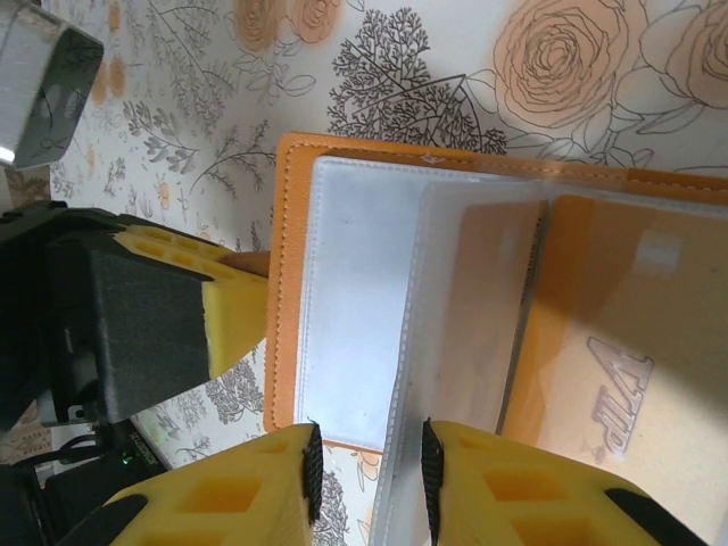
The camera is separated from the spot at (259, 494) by 6.3 centimeters.
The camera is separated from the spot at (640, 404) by 10.7 centimeters.
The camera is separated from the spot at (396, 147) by 12.5 centimeters.
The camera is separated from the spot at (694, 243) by 9.5 centimeters.
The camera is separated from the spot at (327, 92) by 18.3 centimeters.
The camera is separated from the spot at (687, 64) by 10.4 centimeters.
